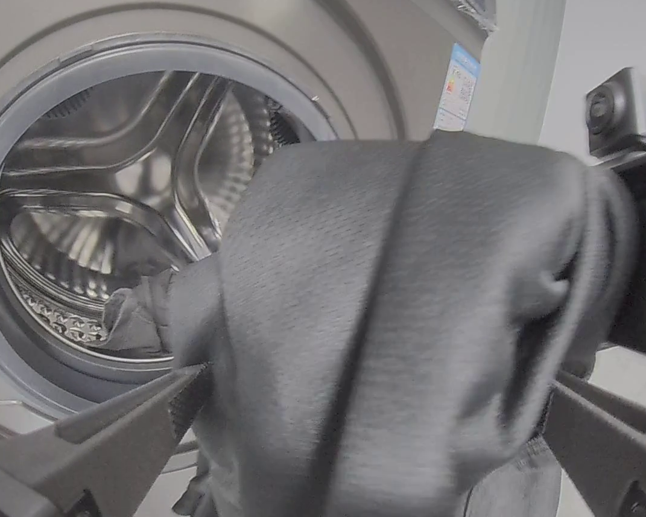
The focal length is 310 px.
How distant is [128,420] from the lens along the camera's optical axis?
2.50 inches

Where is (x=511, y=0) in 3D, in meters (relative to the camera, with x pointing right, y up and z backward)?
(0.953, 1.288, -1.082)

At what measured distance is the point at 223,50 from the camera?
0.160 metres

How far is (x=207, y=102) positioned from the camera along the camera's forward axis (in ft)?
1.363

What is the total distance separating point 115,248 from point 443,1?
0.576 metres

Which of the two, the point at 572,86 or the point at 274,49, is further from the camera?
the point at 572,86

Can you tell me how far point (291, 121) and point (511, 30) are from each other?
5.646 ft

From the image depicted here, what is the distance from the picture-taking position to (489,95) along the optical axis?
1.264 m

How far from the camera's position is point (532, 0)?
3.903ft

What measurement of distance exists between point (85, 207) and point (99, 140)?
102 millimetres

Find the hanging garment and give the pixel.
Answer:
(401, 350)

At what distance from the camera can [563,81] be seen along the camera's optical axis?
169.1 cm

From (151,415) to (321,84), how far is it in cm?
22.6

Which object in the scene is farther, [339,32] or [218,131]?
[218,131]

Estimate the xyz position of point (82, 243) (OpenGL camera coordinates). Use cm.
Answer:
(-38.0, 1.2, -43.2)

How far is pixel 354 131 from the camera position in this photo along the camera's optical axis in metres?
0.252

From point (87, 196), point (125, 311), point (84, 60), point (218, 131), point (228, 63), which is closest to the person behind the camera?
point (84, 60)

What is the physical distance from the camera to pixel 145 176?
41.4 centimetres
